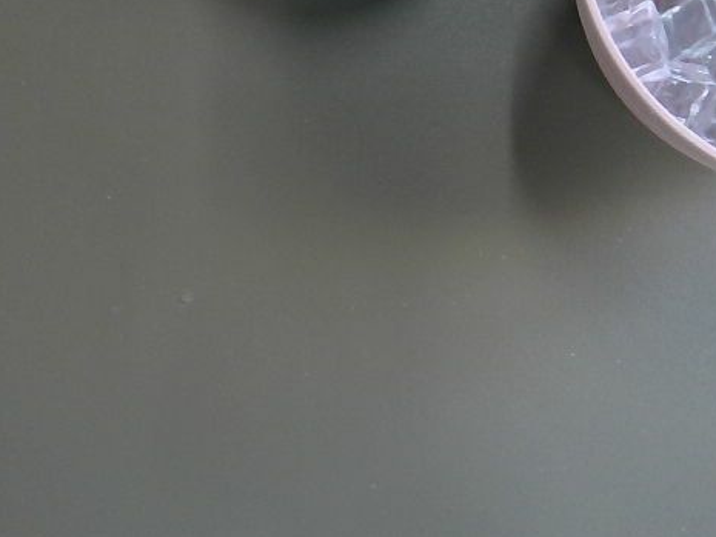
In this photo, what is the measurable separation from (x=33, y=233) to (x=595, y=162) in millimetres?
275

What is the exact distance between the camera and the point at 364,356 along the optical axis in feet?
1.117

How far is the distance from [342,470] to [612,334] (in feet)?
0.464

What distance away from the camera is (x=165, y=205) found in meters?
0.352

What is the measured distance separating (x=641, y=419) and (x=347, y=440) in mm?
137

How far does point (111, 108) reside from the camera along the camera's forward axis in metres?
0.354

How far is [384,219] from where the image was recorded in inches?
13.35

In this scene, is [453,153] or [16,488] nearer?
[453,153]

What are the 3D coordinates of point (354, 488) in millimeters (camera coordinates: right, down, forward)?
(-1, 103, 341)

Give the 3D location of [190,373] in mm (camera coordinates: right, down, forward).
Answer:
(-81, 50, 351)

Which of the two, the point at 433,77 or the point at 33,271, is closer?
the point at 433,77

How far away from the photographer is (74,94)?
1.169ft

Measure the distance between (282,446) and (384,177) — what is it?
0.137m

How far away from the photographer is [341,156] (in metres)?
0.341

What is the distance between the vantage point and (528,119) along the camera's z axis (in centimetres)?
33.1

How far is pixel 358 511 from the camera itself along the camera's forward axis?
1.119ft

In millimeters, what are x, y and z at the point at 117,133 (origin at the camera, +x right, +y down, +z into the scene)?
(-118, -67, 354)

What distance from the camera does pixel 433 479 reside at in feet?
1.106

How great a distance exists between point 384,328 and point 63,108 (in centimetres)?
19.2

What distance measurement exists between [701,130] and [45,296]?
31.0 centimetres

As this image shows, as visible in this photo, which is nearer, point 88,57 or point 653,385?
point 653,385
